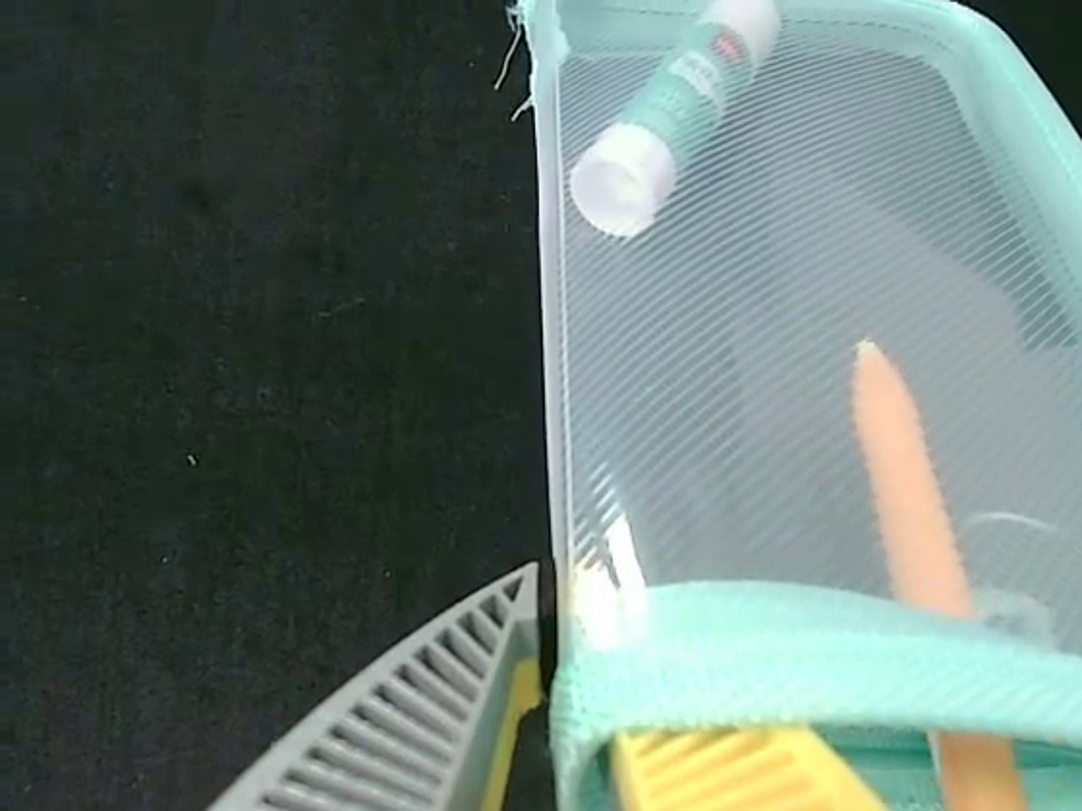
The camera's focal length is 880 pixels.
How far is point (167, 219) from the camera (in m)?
0.233
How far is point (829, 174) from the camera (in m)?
0.211
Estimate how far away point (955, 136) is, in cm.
22.0
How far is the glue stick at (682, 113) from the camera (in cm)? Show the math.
Physical size: about 2.0 cm
Edge pixels: (643, 85), (711, 133)
Size in the image = sqrt((711 - 643)^2 + (133 - 85)^2) = 83 px
Distance = focal length * physical size / size in the image = 880 * 2.0 / 83 = 21.2 cm
